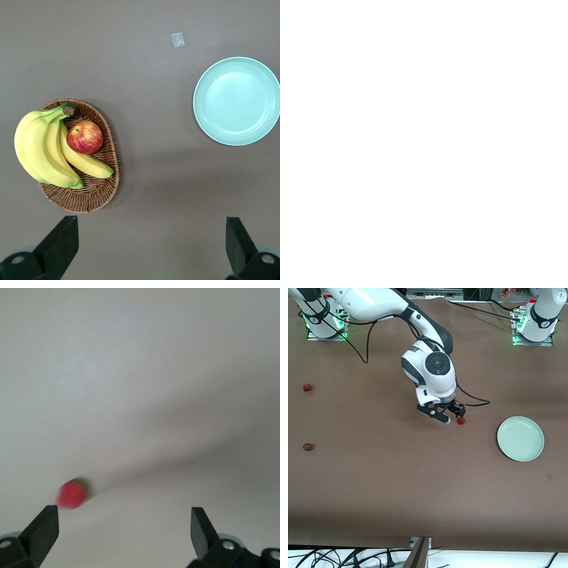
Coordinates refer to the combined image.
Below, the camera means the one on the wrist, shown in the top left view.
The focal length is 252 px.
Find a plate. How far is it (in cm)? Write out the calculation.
Position in the image: (238, 101)
Endpoints: (237, 57), (237, 146)
Size in the image = 146 - 57 = 89 px
Physical size ≈ 19.7 cm
Depth = focal length * physical size / size in the image = 252 * 19.7 / 89 = 55.8 cm
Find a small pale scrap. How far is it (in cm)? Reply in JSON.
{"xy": [178, 39], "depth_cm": 56.7}
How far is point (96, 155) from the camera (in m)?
0.605
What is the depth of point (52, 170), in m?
0.520
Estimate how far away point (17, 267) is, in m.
0.098
